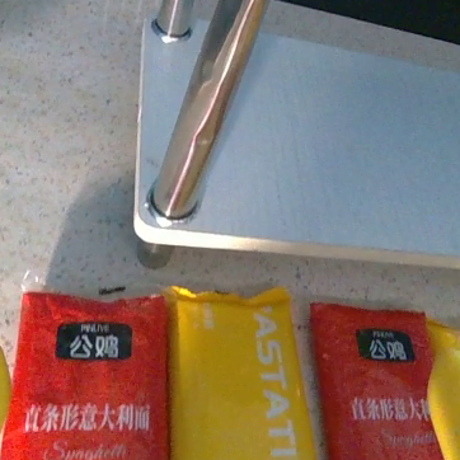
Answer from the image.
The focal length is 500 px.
Input: Which way along the image's horizontal axis does the red pack near [85, 436] need to go to meet the yellow pack near [243, 442]? Reply with left or right.
Output: right
Input: As seen in this image, should the gripper go down or up to get clear of the yellow pack near [243, 442]?
Output: up
Input: If the gripper has to get away from the red pack near [85, 436], which way should it move vertically in the image, down or up?
Output: up
